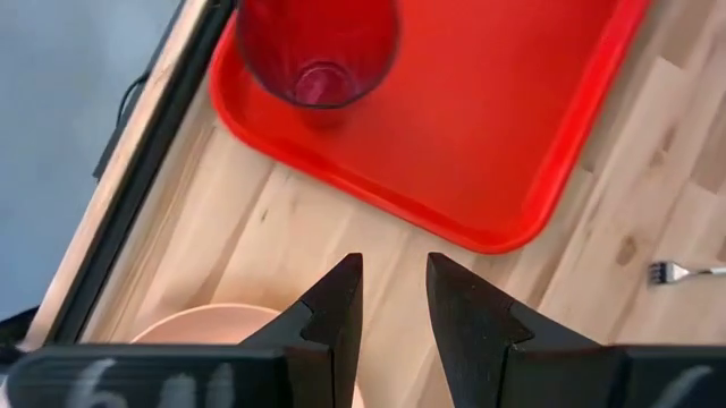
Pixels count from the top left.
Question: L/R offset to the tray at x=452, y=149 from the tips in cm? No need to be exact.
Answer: Right by 8 cm

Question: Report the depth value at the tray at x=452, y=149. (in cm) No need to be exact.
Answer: 37 cm

